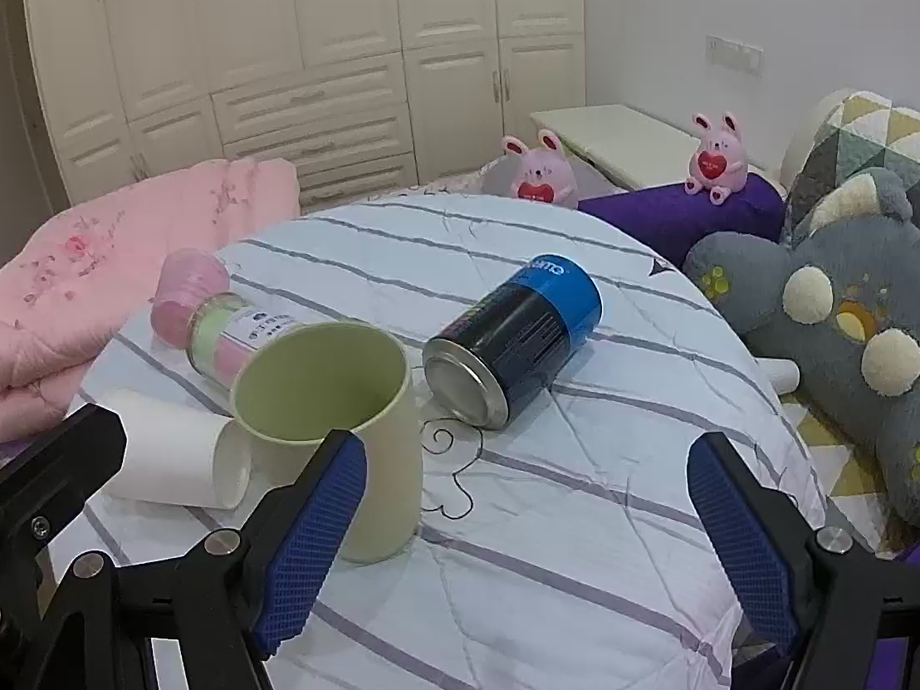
Q1. Figure out whether the blue-capped black can or the green cup is nearer the camera. Answer in a sentence.
A1. Depth-wise, of the green cup and the blue-capped black can, the nearer is the green cup.

Q2. will need to grip the blue-capped black can, how wide is it
Answer in a sentence.
A2. The blue-capped black can has a width of 6.3 centimetres.

Q3. how long is the thing, the blue-capped black can
Answer in a sentence.
A3. The estimate for the length of the blue-capped black can is 12.3 centimetres.

